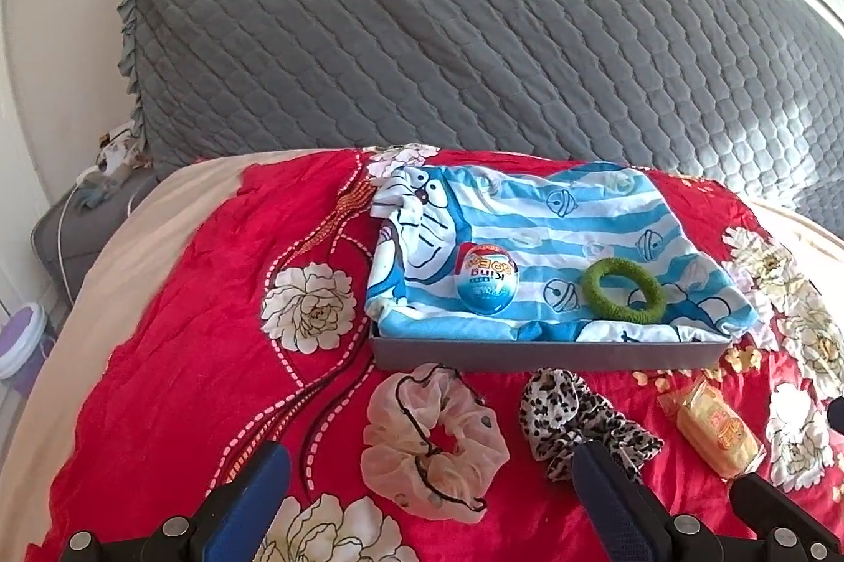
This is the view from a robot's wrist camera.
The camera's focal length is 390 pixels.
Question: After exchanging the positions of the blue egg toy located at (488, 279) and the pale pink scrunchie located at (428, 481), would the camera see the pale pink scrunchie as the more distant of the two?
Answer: Yes.

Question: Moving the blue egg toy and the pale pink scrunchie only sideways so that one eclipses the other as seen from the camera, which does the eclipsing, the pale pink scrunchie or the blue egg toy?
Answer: The pale pink scrunchie.

